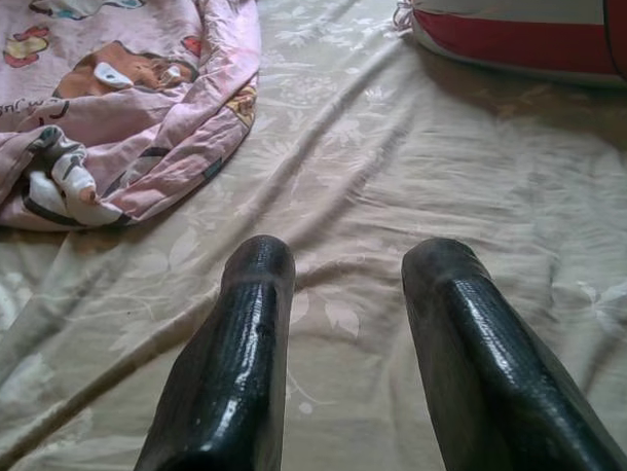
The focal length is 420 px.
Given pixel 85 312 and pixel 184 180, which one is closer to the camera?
pixel 85 312

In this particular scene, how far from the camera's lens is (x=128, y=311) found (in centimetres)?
38.1

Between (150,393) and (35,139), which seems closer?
(150,393)

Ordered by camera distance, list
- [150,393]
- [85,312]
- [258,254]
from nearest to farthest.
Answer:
[258,254]
[150,393]
[85,312]

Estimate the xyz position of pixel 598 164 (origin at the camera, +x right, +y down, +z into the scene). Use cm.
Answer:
(37.2, -9.3, 53.4)

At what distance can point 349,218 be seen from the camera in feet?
1.516

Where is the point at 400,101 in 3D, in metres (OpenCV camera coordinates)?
(0.130, -0.203, 0.625)

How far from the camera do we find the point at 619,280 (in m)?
0.406

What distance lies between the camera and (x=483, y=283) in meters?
0.074

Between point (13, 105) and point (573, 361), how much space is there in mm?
660

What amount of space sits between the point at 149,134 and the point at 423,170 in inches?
13.31

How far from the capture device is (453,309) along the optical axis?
7.1 centimetres

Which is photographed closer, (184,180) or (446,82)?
(184,180)

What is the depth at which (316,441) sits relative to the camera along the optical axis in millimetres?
312

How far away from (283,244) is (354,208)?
37.7cm

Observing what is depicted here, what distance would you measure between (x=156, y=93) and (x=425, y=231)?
38.5 cm

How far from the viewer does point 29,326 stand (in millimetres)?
366

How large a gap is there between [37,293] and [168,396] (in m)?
0.403

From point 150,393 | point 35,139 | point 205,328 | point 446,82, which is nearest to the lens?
point 205,328

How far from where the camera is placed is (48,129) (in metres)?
0.450

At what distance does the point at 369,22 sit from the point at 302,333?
0.669 meters

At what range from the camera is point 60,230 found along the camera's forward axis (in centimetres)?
43.2

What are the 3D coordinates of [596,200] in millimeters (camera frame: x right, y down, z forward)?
(337, -42, 488)
